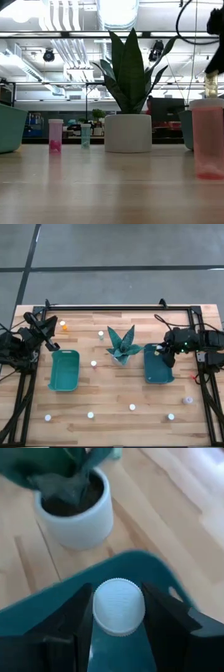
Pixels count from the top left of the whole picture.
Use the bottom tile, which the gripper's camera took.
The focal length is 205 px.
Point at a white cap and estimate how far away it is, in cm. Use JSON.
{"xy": [117, 611], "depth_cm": 9.8}
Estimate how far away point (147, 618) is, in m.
0.09
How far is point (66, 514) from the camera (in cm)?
23.9
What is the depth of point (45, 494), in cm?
19.6
